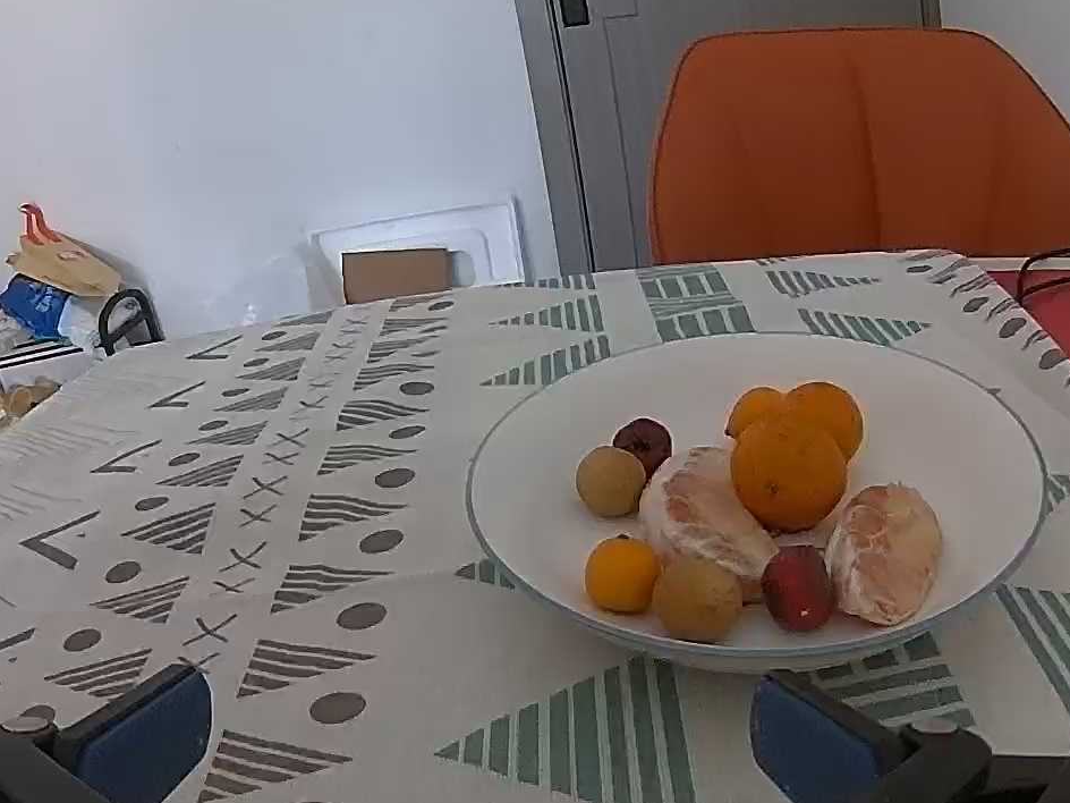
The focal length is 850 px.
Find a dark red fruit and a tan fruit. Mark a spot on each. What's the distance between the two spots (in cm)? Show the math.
Dark red fruit: pixel (644, 436), depth: about 33.1 cm
Tan fruit: pixel (694, 594), depth: about 24.7 cm
Offset in the image plane: about 5.1 cm
Depth offset = 33.1 - 24.7 = 8.4 cm
Distance = sqrt(offset in the image plane^2 + depth offset^2) = sqrt(5.1^2 + 8.4^2) = 9.8 cm
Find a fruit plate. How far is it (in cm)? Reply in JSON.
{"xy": [940, 436], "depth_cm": 29.2}
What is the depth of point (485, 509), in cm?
28.6
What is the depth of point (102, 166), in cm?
180.6
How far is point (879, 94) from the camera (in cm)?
73.1
